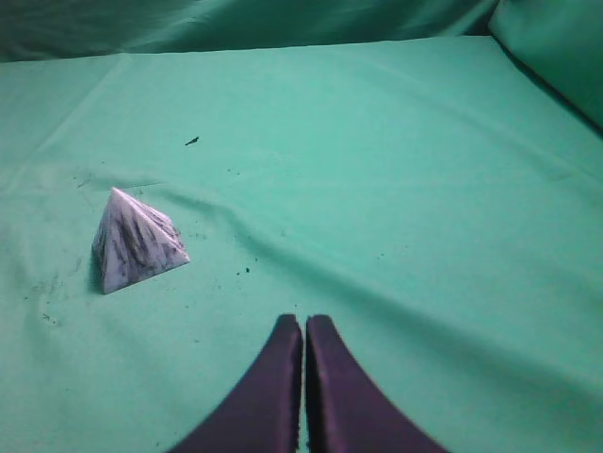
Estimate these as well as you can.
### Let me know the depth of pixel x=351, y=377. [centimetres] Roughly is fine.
Around 8 centimetres.

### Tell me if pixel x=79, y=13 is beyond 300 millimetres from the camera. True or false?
True.

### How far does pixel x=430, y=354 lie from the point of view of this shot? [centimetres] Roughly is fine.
Around 26 centimetres.

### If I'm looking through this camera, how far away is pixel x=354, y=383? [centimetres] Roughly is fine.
Around 8 centimetres.

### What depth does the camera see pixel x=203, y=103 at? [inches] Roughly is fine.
Around 21 inches.

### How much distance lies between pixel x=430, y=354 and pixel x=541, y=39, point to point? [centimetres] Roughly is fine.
Around 40 centimetres.

